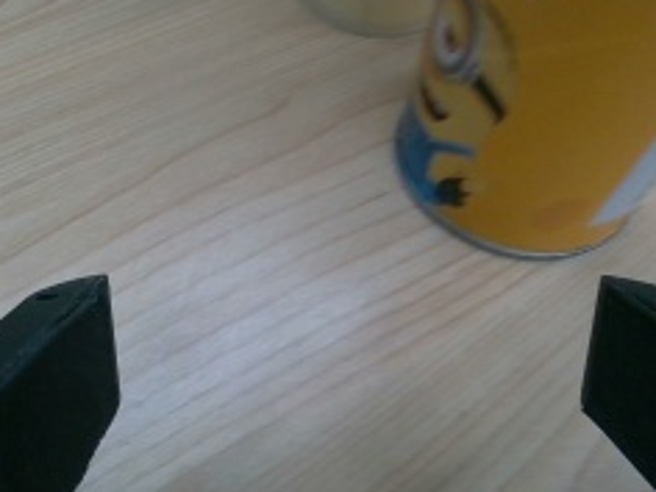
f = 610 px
Q1. What's the distance to the surface at column 304, row 309 from the camera position (cm)? Answer in JSON.
A1. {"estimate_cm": 14.3}

Q2. Please report the distance between the lens and the surface at column 9, row 421. Answer in cm. Answer in JSON.
A2. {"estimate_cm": 6.1}

Q3. Under 40 centimetres from the camera, the surface at column 382, row 62? Answer in JSON.
A3. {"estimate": true}

Q4. Tell me the distance from the viewpoint to the surface at column 560, row 326. Answer in cm. Answer in JSON.
A4. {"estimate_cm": 14.9}

